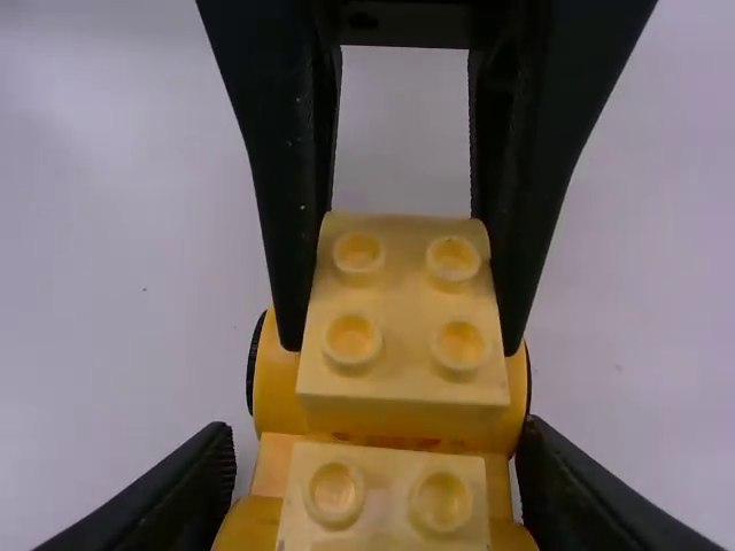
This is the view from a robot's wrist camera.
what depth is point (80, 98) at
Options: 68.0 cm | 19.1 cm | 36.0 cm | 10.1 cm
19.1 cm

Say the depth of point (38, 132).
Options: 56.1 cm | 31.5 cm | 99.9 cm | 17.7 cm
17.7 cm

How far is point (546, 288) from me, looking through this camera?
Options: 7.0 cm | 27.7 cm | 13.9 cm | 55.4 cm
13.9 cm

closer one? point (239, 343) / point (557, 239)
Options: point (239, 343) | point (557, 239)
point (239, 343)

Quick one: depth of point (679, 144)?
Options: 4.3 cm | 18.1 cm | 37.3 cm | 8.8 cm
18.1 cm

